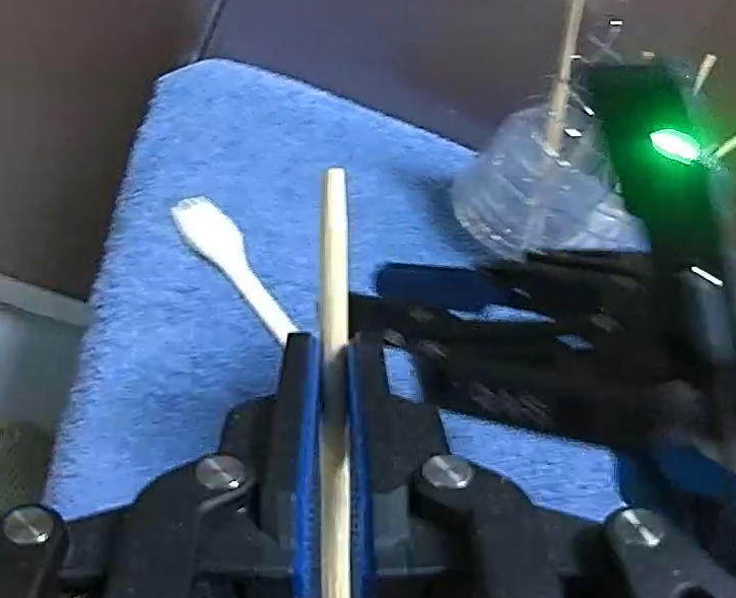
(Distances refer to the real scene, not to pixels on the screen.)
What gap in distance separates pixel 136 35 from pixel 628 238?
15.60 inches

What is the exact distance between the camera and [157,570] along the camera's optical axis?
0.214 feet

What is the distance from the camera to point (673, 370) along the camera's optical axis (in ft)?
0.508

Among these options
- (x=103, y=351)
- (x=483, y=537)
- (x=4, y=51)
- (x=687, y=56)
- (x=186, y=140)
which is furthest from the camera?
(x=687, y=56)

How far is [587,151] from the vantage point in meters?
0.386

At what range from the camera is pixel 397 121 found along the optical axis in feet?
1.579

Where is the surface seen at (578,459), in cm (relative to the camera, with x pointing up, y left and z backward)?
(-10.3, -12.9, -36.3)

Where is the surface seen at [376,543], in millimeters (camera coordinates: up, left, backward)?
(-31, -1, -75)

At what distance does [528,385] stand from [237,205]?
23.5 cm

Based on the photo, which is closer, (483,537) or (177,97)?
(483,537)

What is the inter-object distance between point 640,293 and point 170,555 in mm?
190

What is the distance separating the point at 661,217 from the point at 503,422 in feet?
0.228

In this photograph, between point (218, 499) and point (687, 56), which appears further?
point (687, 56)

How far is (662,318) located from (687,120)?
0.055m

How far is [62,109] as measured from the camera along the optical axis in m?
0.458

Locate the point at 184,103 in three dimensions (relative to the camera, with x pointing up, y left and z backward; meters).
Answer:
(0.124, 0.119, -0.377)

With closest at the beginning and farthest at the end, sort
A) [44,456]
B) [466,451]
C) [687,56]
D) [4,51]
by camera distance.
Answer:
[466,451] < [4,51] < [687,56] < [44,456]

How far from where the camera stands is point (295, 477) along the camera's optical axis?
0.083 metres

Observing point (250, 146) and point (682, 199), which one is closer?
point (682, 199)

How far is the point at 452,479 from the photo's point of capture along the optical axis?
8.2cm

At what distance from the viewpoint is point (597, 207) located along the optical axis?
0.401 metres

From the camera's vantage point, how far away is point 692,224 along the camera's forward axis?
146mm

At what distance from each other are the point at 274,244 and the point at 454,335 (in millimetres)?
177
